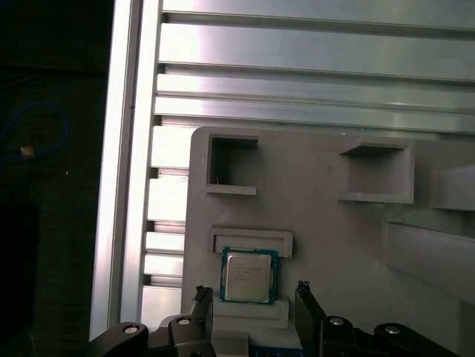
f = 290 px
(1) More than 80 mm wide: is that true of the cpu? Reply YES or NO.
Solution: NO
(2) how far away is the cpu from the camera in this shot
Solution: 197 mm
